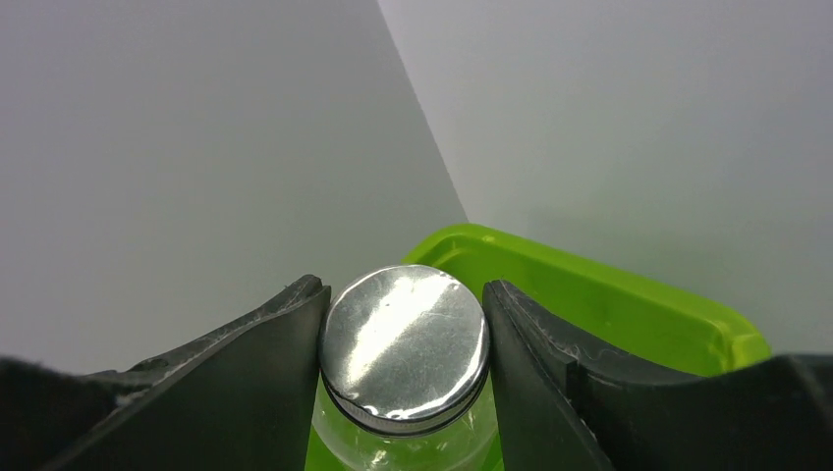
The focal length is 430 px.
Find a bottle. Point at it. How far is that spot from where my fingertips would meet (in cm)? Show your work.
Where the fingertips would meet: pixel (404, 287), depth ≈ 14.9 cm
Bottle: pixel (403, 416), depth ≈ 11.3 cm
Forward = object depth - fingertip depth = 11.3 - 14.9 = -3.6 cm
Right of the fingertips ≈ 0.0 cm
Down from the fingertips ≈ 3.0 cm
Straight-line distance = √(forward² + right² + down²) = √((-3.6)² + 0.0² + 3.0²) = 4.7 cm
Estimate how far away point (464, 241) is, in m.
0.44
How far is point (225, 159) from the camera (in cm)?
43.7
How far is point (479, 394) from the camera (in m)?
0.12
